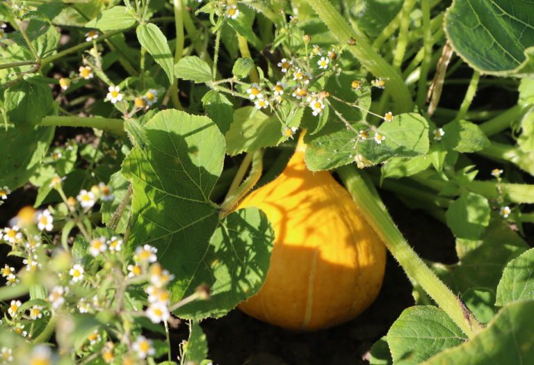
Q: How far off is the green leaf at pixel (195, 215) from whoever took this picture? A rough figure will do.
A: Approx. 21 inches.
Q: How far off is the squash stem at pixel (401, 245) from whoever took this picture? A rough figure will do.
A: Approx. 23 inches.
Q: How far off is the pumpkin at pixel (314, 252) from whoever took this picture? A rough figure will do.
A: Approx. 23 inches.
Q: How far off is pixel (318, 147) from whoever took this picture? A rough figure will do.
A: Approx. 22 inches.
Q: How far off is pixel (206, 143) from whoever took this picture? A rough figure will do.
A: Approx. 21 inches.
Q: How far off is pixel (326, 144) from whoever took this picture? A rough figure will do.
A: Approx. 22 inches.
